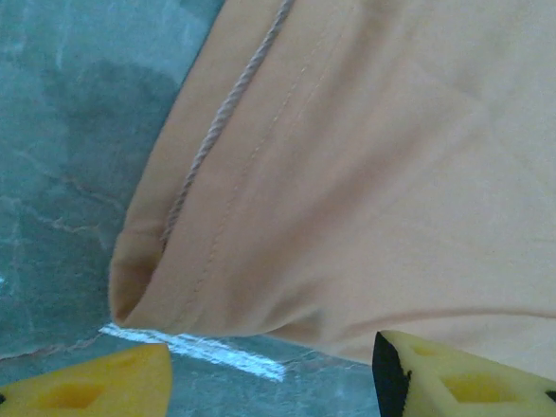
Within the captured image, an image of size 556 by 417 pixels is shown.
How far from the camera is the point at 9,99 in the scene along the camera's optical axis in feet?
0.278

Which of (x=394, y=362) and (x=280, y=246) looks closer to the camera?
(x=394, y=362)

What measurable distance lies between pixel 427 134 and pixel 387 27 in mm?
39

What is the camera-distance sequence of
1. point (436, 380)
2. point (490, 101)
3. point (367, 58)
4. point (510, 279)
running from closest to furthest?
point (436, 380) → point (367, 58) → point (490, 101) → point (510, 279)

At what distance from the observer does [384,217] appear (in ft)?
0.440

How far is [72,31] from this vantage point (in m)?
0.086

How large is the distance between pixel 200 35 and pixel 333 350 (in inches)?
4.49

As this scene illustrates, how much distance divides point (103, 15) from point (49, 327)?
0.083 m

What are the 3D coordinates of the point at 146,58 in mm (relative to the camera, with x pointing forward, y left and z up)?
(94, 33, 38)

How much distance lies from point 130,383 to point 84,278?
0.147ft

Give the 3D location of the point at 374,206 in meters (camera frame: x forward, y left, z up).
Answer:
(0.131, -0.034, 0.001)

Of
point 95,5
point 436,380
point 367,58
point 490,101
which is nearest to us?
point 436,380

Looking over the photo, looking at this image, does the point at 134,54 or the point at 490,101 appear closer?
the point at 134,54

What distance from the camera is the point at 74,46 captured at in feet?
0.286

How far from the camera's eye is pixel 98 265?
101 mm

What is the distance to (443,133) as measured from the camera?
0.445ft

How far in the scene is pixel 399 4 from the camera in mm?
117

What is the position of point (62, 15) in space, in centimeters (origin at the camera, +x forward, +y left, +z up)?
(8.5, 5.0, 4.5)

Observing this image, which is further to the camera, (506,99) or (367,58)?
(506,99)

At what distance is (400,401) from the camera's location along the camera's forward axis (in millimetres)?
71

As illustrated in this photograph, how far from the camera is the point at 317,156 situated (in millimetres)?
119

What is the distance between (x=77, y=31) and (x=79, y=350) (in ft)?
0.280

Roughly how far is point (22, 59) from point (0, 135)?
19mm
